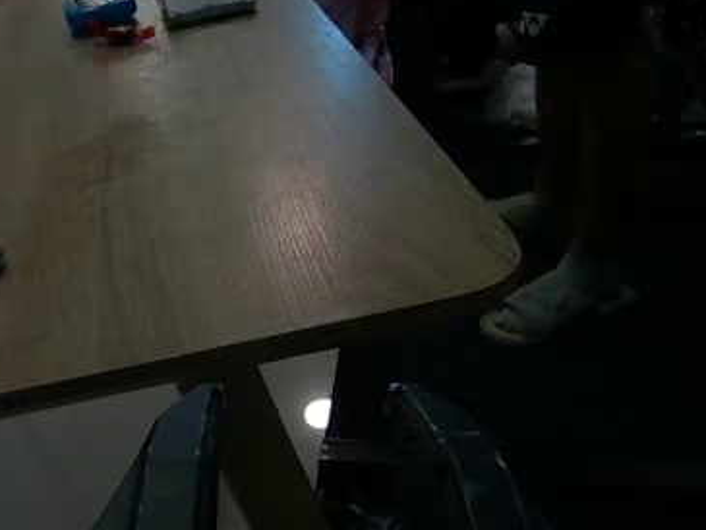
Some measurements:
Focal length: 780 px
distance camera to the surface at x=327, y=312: 27.6 cm
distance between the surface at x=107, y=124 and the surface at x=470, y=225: 24.4 cm
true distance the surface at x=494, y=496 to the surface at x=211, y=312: 21.2 cm
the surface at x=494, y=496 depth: 8.1 cm
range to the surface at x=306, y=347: 27.1 cm
